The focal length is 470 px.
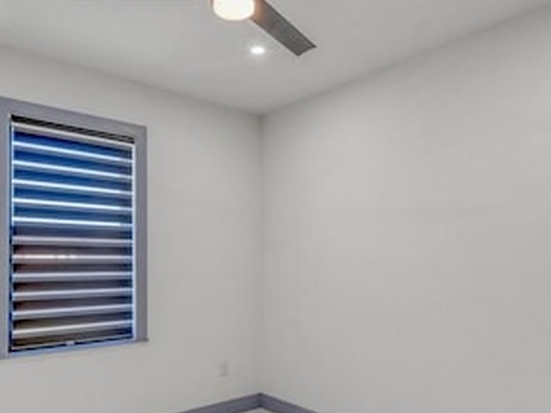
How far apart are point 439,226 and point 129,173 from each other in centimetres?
222

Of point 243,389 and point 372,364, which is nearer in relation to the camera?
point 372,364

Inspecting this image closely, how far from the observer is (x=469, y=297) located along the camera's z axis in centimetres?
281

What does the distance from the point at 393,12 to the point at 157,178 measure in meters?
2.02

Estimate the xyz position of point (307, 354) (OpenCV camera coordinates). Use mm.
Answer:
(248, 1218, 3743)

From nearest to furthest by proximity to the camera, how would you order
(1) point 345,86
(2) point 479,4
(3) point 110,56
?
1. (2) point 479,4
2. (3) point 110,56
3. (1) point 345,86

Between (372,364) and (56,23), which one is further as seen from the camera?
(372,364)

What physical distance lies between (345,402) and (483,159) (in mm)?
1965

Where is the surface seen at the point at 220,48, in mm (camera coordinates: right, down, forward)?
(-359, -1002, 3044)

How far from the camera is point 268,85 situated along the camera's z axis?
12.0ft

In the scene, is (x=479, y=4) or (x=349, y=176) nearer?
(x=479, y=4)

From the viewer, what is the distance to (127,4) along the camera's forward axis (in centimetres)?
251

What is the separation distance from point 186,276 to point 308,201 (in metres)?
1.17

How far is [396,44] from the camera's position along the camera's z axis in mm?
3067

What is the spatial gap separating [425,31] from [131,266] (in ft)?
8.32

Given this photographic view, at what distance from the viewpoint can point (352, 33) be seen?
9.53 ft

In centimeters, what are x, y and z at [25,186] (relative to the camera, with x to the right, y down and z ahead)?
(-162, -12, 296)

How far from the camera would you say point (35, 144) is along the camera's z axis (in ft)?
9.96

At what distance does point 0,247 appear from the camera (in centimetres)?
280

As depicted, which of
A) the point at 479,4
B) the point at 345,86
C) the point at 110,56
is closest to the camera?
the point at 479,4

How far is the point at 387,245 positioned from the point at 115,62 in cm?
225

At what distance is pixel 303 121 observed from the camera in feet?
13.1

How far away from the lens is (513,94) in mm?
2740
